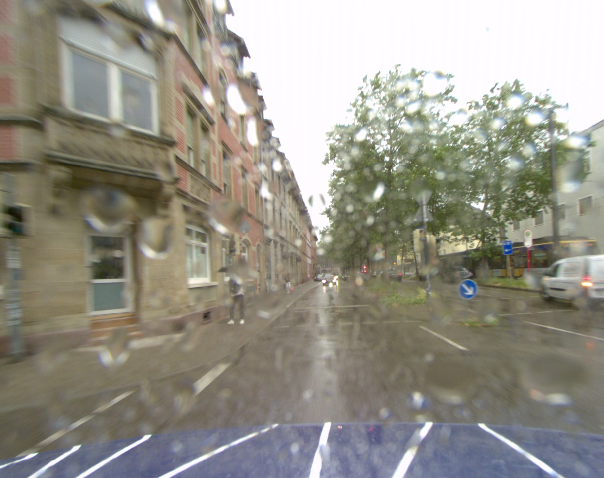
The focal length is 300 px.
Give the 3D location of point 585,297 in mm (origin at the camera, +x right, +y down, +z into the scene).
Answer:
(8839, 1778, 8440)

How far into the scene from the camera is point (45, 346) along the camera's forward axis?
6.27 m

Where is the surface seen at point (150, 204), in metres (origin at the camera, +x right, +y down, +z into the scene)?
(-3.71, -0.80, 7.97)

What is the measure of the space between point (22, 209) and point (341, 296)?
16272 mm

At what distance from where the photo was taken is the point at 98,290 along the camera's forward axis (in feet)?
25.0

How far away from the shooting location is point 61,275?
6694 millimetres

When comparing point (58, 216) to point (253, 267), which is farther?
point (253, 267)

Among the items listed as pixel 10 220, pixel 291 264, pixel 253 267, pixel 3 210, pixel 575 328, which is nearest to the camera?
pixel 10 220

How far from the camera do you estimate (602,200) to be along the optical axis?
23.7m

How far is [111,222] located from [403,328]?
26.8 ft

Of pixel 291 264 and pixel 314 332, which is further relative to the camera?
pixel 291 264

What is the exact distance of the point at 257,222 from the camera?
17.8 m

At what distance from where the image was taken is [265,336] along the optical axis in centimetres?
859

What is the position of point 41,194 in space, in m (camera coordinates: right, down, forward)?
(-5.18, -0.83, 6.67)

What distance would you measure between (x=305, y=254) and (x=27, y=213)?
141 feet

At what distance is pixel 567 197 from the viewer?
2759cm

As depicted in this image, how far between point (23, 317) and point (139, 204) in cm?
319

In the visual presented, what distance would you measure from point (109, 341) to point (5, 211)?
318 cm

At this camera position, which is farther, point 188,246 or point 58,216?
point 188,246

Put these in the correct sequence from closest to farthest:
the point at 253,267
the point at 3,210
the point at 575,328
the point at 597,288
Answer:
the point at 3,210 → the point at 597,288 → the point at 575,328 → the point at 253,267

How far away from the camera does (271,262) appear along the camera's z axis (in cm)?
2154

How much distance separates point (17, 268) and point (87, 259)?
1303 mm

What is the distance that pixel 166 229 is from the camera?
8120mm
